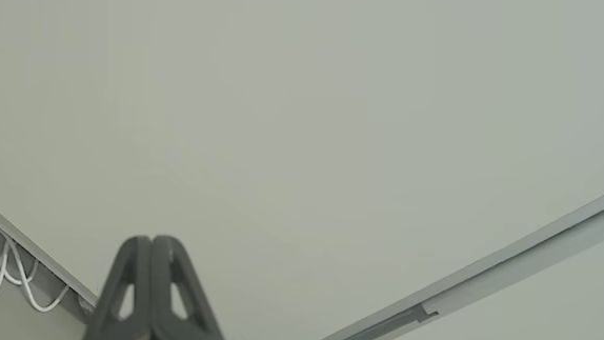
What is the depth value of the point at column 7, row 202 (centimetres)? 68.8
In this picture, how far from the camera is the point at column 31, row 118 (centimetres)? 63.9
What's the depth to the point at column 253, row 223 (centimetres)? 77.8
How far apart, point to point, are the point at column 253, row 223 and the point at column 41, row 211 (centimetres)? 32.1
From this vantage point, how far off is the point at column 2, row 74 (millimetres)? 607
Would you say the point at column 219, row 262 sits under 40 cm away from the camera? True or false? false
